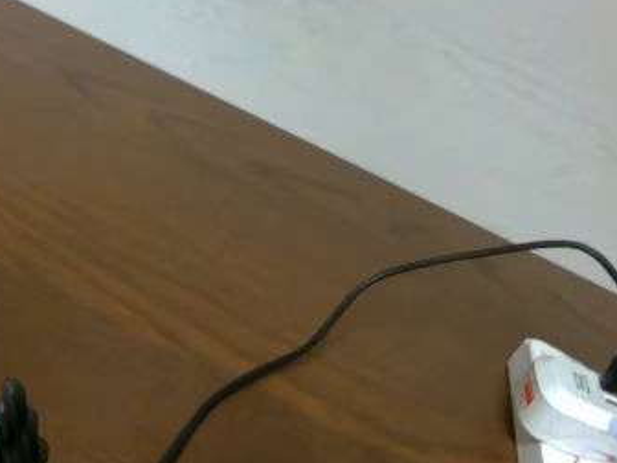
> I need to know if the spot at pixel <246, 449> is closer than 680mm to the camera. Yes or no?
yes
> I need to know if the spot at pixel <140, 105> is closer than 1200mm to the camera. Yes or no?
yes
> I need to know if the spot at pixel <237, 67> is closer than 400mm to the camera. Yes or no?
no
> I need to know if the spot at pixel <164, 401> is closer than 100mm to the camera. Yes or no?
no
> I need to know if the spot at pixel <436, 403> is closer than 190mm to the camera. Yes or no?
no
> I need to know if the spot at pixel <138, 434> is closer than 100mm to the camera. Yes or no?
no
